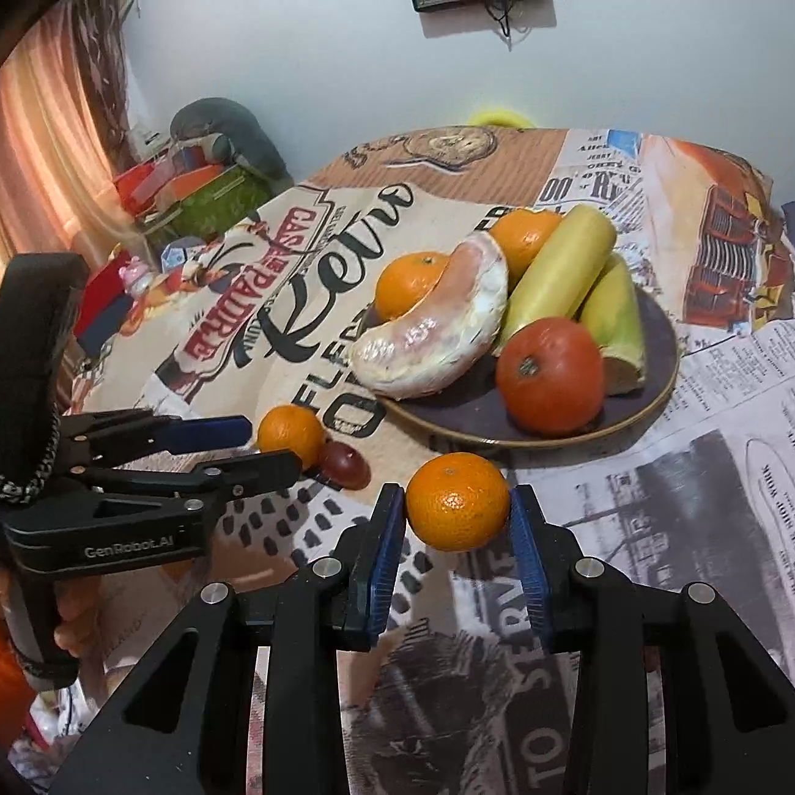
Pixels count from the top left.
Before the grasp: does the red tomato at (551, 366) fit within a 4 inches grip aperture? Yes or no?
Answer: yes
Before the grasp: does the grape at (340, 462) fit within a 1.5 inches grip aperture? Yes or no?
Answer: yes
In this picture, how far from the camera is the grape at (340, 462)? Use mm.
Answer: 178 millimetres
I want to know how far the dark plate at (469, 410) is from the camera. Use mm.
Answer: 190 millimetres
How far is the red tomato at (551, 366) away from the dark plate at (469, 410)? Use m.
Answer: 0.059 metres
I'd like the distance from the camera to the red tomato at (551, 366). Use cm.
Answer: 14.2 centimetres
